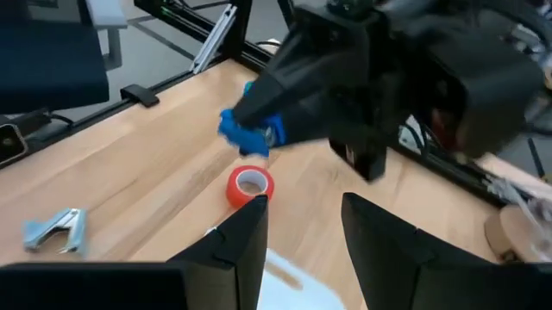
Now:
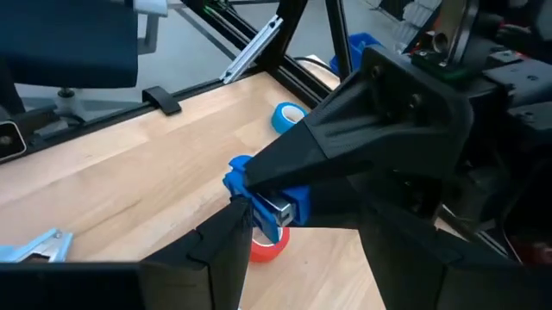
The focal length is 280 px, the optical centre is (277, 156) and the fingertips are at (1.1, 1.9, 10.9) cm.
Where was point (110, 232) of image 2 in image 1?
[118, 206]
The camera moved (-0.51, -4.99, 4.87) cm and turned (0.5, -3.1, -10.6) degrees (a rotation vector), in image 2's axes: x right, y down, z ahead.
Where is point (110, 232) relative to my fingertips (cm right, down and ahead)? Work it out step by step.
In image 1: (118, 206)
Lens distortion: small
With the camera's turn undone = (118, 206) rotated by (-0.5, 3.1, 10.6) degrees = (131, 179)
Disparity in y = 179 - 232 = -53 px
Pixels from centre = 179 - 156 = 23 px
Depth = (focal length · move down - pixels from centre · move ahead) / disparity = (280 · (-4.99) - 23 · 4.87) / (-53) = (-1397.2 - 112.01) / (-53) = -1509.21 / (-53) = 28.5 cm
Right of the camera = (x - centre x) · depth / focal length = (110 - 277) · 28.5 / 280 = -17.0 cm
Down from the camera = (y - centre y) · depth / focal length = (232 - 156) · 28.5 / 280 = 7.7 cm
From the fingertips = (right, down, depth) - fingertips = (-17.0, 7.7, 28.5) - (1.1, 1.9, 10.9) = (-18.1, 5.8, 17.6) cm
Would the fingertips close on that exact spot? no
